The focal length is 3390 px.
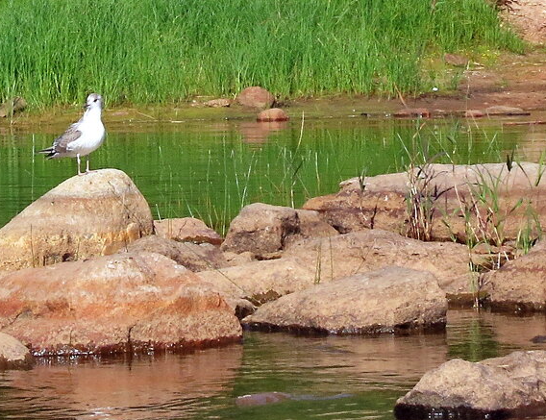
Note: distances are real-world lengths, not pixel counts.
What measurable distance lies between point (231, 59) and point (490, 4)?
716 cm

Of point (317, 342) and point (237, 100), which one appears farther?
point (237, 100)

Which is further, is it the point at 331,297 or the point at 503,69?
the point at 503,69

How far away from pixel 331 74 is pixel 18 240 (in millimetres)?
22267

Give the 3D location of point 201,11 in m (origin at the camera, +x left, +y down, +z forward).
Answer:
(0.91, -2.53, 43.25)

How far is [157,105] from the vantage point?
41.5 m

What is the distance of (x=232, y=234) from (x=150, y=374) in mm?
5783

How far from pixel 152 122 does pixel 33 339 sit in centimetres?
2347

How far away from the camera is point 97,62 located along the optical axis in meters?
41.1

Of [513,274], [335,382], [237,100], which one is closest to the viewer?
[335,382]

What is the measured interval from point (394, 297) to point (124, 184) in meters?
3.93

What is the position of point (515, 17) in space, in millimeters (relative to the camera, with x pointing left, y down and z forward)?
(-3551, -2813, 49630)

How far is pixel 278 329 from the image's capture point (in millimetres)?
17842

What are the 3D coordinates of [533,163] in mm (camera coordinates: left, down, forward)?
(-1789, -318, 23339)

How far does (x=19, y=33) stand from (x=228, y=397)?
2633cm

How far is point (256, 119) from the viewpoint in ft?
130

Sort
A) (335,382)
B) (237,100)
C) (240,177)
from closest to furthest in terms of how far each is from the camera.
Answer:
(335,382), (240,177), (237,100)

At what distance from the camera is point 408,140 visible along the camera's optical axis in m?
34.1

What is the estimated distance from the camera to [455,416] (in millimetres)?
13424

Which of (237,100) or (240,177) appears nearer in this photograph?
(240,177)

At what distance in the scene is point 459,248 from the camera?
2020 cm

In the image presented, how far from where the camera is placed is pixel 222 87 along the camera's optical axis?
42.2 metres

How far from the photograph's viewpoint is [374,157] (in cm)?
3156
